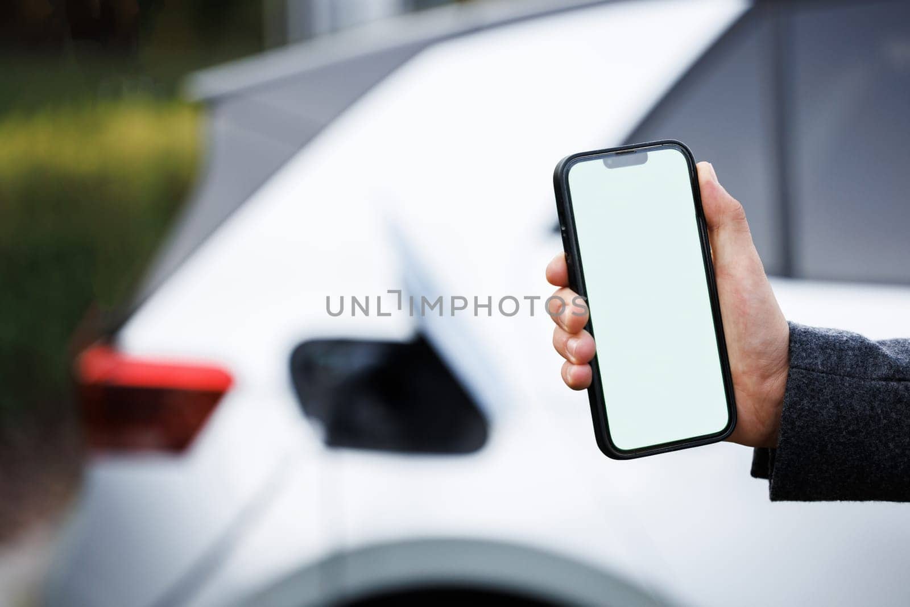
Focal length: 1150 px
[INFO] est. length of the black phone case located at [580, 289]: 5.7 inches.
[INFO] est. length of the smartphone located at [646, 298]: 5.7 inches.
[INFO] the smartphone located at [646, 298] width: 2.4 inches.
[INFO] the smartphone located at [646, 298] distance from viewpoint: 21.2 inches.
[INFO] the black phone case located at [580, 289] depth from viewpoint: 21.1 inches.
